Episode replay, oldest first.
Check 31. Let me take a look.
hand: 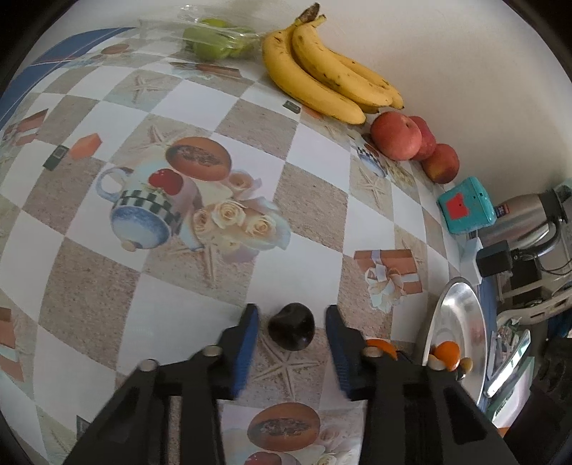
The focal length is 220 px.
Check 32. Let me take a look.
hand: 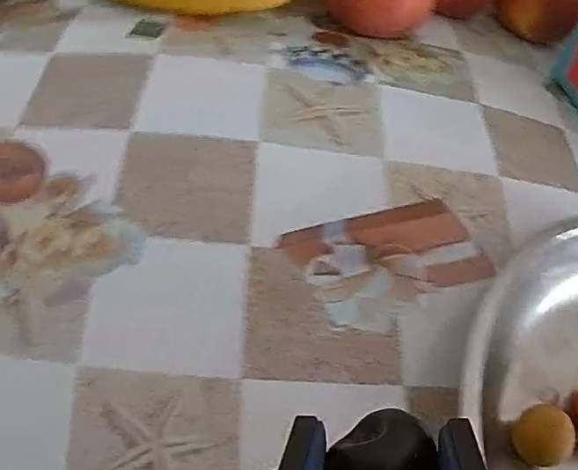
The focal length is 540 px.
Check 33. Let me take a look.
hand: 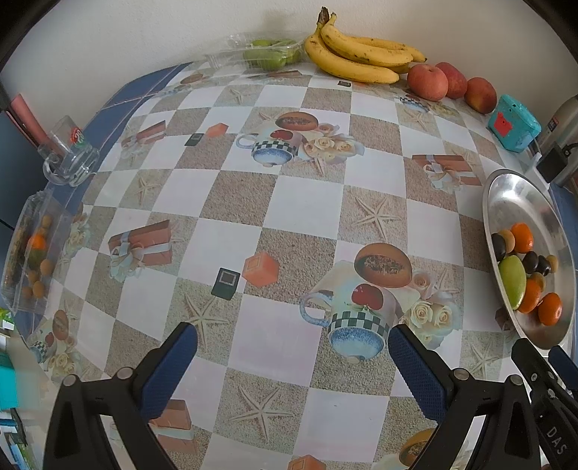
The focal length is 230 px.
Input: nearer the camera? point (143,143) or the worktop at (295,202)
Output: The worktop at (295,202)
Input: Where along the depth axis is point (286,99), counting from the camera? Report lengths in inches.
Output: 11.3 inches
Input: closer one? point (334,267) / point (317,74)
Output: Point (334,267)
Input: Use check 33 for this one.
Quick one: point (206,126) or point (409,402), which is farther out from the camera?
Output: Point (206,126)
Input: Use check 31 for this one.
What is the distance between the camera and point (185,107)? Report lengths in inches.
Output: 5.8 inches
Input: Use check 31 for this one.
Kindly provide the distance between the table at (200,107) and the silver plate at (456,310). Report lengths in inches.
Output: 15.2 inches
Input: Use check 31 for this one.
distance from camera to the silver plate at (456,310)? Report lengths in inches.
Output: 9.2 inches
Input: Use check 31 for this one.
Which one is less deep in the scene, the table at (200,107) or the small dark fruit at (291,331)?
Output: The small dark fruit
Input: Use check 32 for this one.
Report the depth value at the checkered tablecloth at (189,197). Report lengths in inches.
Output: 9.8 inches
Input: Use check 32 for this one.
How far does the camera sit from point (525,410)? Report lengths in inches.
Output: 8.2 inches
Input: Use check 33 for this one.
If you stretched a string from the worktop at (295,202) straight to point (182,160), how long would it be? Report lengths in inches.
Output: 6.2 inches
